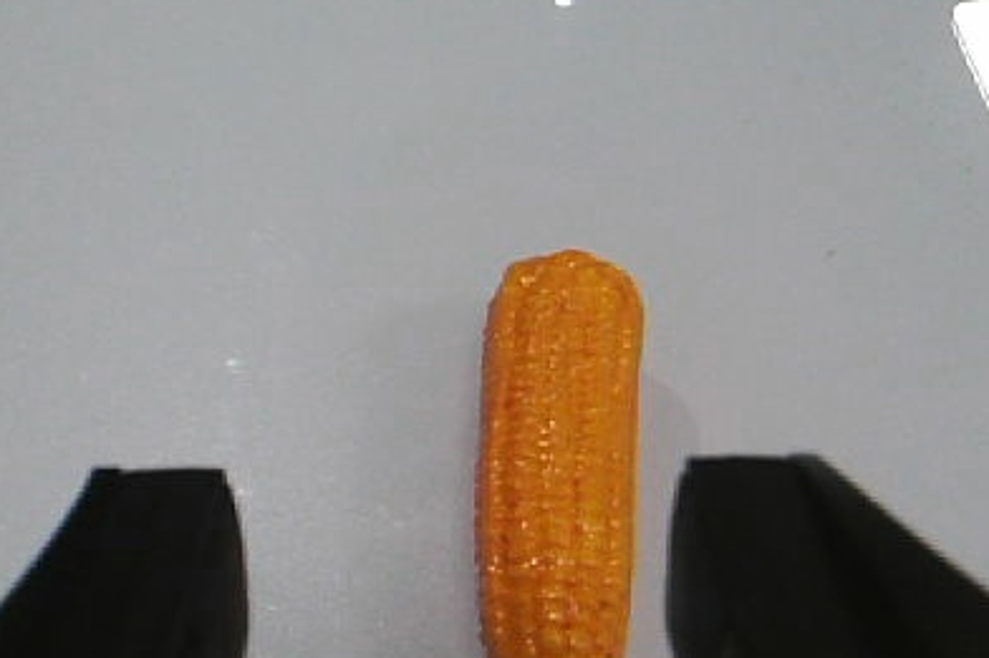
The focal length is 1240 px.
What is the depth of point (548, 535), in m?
0.309
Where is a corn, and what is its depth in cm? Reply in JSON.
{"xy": [553, 525], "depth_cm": 31.1}
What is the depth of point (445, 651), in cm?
33.2
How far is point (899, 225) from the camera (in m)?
0.416
